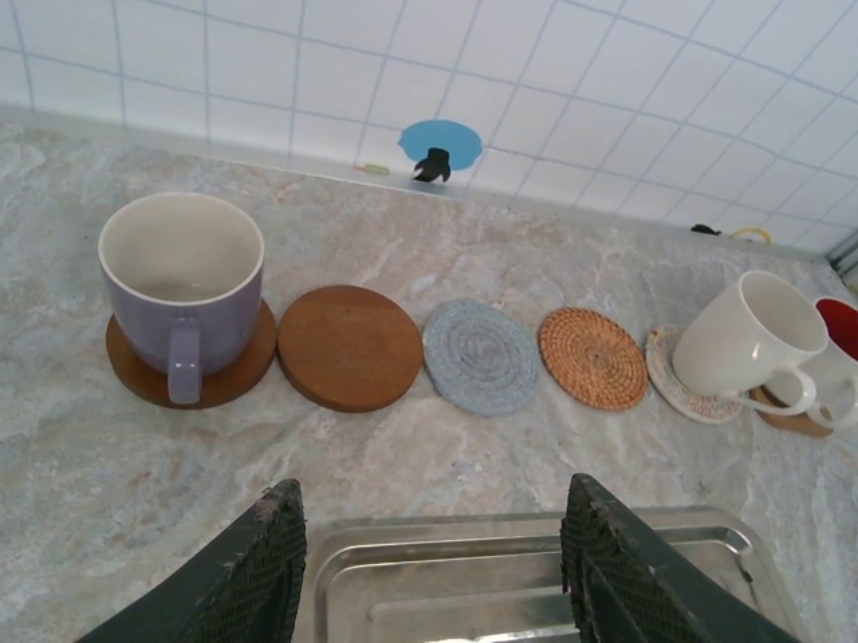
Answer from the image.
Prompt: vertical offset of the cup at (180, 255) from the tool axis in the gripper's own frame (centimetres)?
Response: 4.5 cm down

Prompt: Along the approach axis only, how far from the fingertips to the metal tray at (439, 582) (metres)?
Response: 0.142 m

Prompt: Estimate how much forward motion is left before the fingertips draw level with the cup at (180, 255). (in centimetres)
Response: 25.6 cm

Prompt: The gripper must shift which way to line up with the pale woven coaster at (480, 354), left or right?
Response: right

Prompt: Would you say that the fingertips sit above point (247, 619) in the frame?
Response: yes

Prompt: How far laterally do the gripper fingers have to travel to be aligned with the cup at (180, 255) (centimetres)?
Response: 16.5 cm left

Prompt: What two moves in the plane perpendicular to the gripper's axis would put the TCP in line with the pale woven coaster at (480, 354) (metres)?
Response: 0.041 m right, 0.147 m down

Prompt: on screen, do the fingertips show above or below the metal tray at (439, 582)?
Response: above

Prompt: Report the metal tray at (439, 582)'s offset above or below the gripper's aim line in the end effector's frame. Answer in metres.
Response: 0.215 m down

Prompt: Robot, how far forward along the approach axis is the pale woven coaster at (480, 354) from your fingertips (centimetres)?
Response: 30.2 cm

